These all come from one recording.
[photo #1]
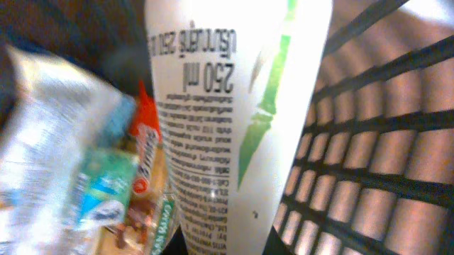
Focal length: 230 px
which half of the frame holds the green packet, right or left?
left
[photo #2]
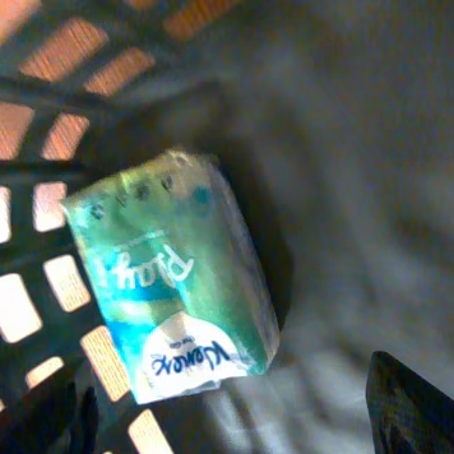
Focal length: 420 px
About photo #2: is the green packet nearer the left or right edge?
left
